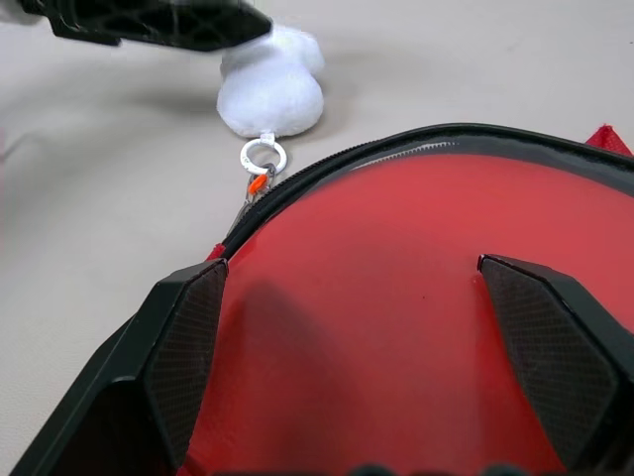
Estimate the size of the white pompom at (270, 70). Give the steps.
Actual span: about 4.7 cm
Endpoints: (270, 35), (270, 132)
Span in the image = 132 - 35 = 97 px
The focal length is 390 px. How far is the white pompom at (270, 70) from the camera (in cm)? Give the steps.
Distance = focal length * actual span / span in the image = 390 * 4.7 / 97 = 18.9 cm
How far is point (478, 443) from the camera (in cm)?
8.1
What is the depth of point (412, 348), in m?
0.094
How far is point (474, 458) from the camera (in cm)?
7.9
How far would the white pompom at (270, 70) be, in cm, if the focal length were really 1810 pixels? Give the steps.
Distance = focal length * actual span / span in the image = 1810 * 4.7 / 97 = 87.7 cm
